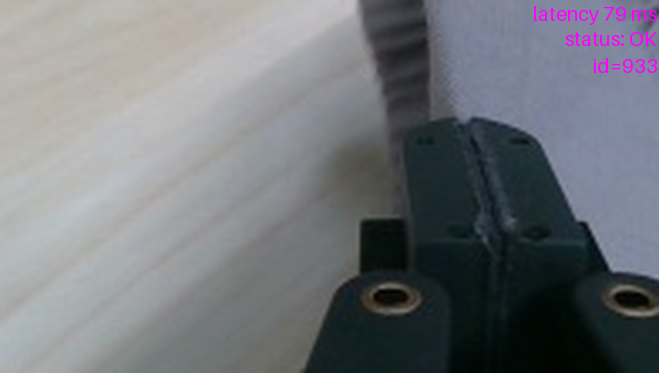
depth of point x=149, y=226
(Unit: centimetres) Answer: 17.0
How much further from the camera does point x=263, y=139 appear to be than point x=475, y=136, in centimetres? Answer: 8.0
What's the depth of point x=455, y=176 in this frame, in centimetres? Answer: 9.3
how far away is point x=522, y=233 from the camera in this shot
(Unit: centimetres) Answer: 8.0
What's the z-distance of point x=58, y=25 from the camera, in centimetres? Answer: 19.4
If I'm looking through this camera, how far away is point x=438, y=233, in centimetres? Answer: 8.1
